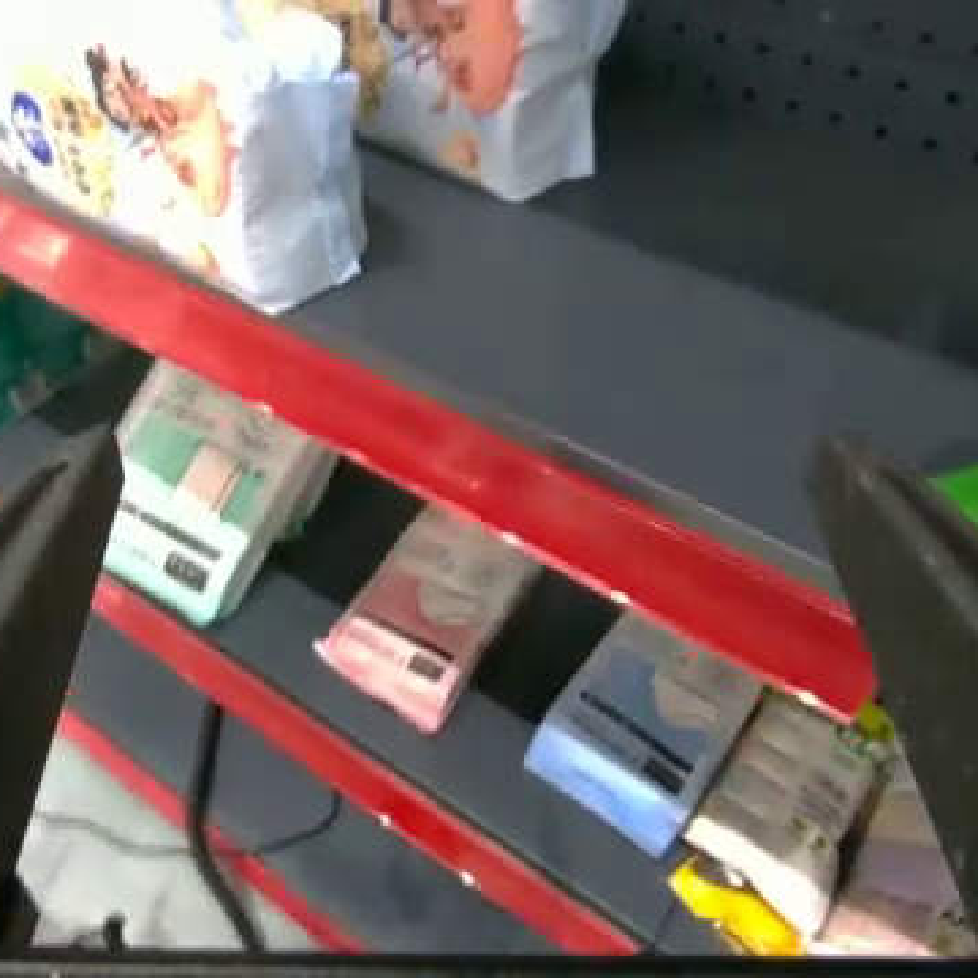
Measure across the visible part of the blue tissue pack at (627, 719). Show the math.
Physical span ≈ 11.7 cm
Opposite edges: (570, 685), (714, 773)
Span in the image = √((714 − 570)² + (773 − 685)²) = 169 px
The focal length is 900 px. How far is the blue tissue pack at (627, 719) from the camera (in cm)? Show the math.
Distance = focal length × physical span / span in the image = 900 × 11.7 / 169 = 62.3 cm
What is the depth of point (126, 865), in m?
1.118
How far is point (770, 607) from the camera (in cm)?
30.6
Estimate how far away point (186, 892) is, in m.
1.097
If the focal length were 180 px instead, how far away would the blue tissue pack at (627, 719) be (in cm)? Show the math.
Distance = focal length × physical span / span in the image = 180 × 11.7 / 169 = 12.5 cm
